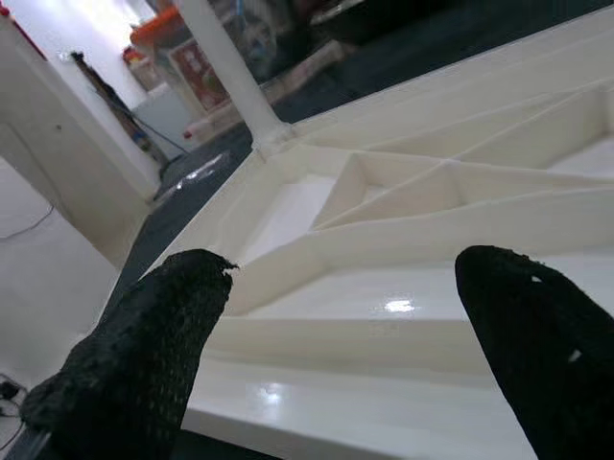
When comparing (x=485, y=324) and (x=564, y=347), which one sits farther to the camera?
(x=485, y=324)

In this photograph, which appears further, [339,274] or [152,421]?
[339,274]

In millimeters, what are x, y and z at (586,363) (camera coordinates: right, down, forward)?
(42, 21, 60)

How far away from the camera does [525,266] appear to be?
0.259 ft

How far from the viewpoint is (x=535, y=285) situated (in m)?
0.07

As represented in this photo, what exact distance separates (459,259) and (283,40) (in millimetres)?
900

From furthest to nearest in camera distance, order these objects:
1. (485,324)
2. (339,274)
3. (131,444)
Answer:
(339,274)
(485,324)
(131,444)

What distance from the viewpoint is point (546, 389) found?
6.9 centimetres

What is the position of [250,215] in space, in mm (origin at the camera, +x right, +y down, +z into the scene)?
(-52, -11, 339)

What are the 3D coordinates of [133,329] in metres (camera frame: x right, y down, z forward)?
(-0.029, 0.016, 0.063)

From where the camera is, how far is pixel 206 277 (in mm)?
88

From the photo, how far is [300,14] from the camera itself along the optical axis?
86.7cm

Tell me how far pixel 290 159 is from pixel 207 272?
298 millimetres

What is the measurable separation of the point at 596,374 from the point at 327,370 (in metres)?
0.13

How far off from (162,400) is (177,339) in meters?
0.01

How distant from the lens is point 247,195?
1.147 ft

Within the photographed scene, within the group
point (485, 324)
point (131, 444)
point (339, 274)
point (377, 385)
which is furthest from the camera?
point (339, 274)

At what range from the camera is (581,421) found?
2.41 inches

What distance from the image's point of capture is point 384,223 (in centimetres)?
21.2

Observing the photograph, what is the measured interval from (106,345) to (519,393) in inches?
2.95

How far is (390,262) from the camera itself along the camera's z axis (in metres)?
0.21
